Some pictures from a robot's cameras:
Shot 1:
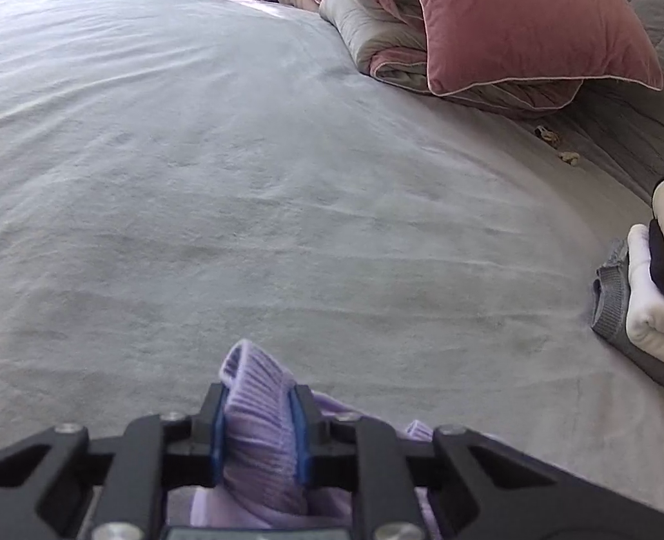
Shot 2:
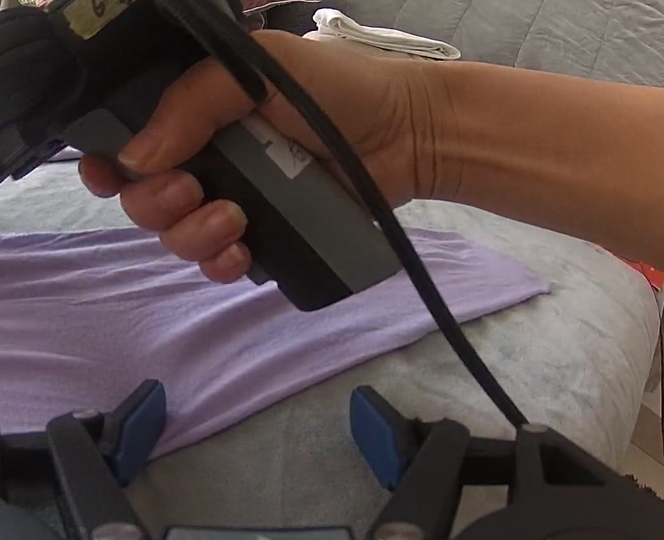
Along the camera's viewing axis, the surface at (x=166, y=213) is 15 centimetres out.
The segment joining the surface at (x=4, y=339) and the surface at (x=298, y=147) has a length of 12 centimetres.
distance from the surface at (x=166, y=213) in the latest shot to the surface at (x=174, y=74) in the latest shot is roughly 4 centimetres
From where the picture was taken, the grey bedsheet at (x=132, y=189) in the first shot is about 34 centimetres away.
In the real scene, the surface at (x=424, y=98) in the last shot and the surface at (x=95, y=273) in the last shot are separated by 15 centimetres, point to point.
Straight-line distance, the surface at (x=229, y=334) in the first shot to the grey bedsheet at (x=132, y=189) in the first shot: 16 centimetres.
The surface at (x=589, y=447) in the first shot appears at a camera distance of 28 centimetres.
